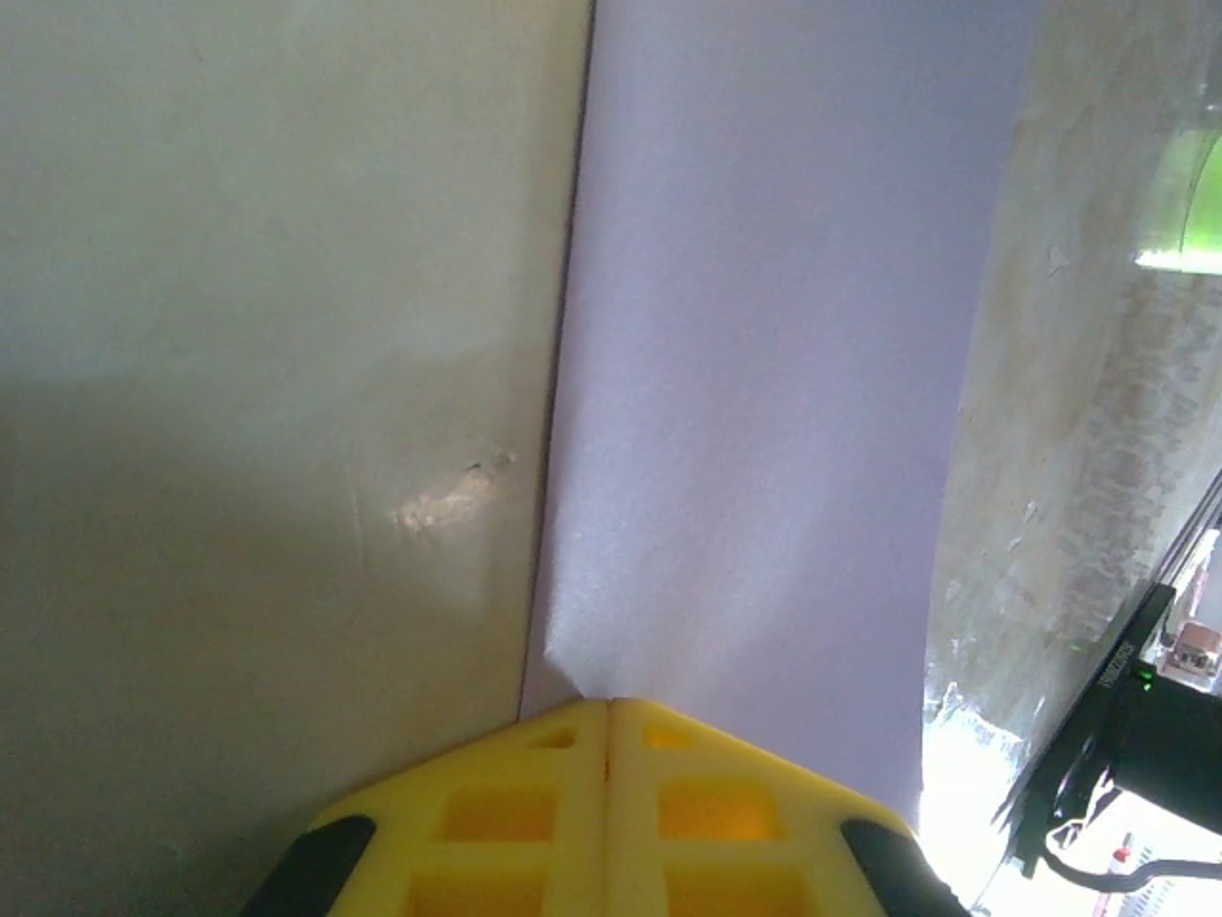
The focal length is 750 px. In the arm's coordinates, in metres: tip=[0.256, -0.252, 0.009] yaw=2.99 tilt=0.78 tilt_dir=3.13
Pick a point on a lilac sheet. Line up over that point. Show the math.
Lilac sheet: at (791, 161)
Spot straight below the gripper: (598, 734)
Error right in the image ≈ 0.029 m
Error up in the image ≈ 0.068 m
Image right, in the arm's axes = (cos(yaw), sin(yaw)) = (cos(2.99), sin(2.99)) = (-0.989, 0.151)
Image up, in the arm's axes = (-sin(yaw), cos(yaw)) = (-0.151, -0.989)
Move = error right × image right + error up × image up = 0.029 × (-0.989, 0.151) + 0.068 × (-0.151, -0.989) = (-0.039, -0.063) m
Goal = tip + move = (0.256, -0.252) + (-0.039, -0.063) = (0.217, -0.315) m
Distance to move = √((-0.039)² + (-0.063)²) = 0.074 m
Lined up already (within 0.02 m)? 0.074 ≥ 0.02, so no
